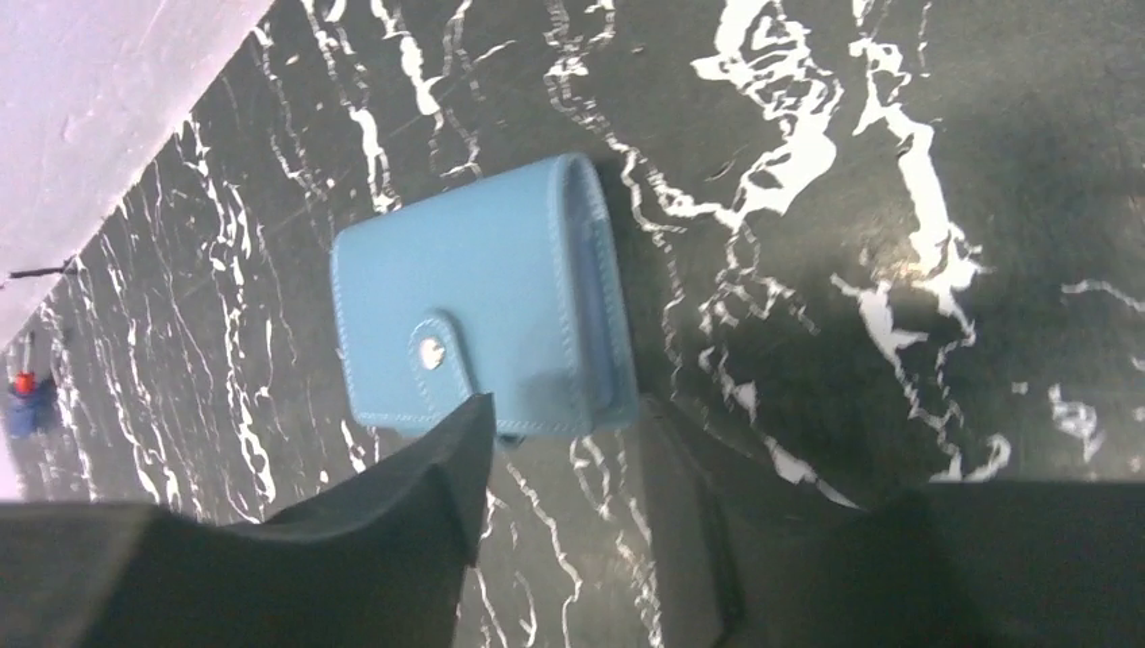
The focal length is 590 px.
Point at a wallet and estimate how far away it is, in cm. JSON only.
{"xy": [478, 303], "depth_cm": 16.8}
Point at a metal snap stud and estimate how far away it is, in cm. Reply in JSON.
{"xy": [431, 350], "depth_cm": 17.8}
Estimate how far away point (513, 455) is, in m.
0.197
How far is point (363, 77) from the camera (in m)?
0.214
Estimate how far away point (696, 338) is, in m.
0.153
